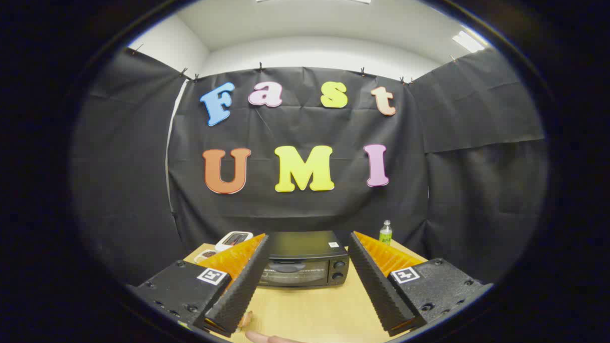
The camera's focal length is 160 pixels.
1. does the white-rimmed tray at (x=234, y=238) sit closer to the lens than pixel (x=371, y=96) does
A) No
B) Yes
B
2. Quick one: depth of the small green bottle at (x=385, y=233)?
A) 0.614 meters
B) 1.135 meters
A
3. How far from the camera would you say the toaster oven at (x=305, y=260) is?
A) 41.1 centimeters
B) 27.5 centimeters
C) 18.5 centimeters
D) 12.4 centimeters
A
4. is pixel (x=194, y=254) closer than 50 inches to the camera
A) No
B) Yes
B
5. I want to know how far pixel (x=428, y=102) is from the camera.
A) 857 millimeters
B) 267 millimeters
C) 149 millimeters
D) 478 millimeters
A
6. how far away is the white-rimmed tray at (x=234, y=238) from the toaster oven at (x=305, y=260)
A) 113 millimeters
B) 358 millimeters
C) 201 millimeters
B
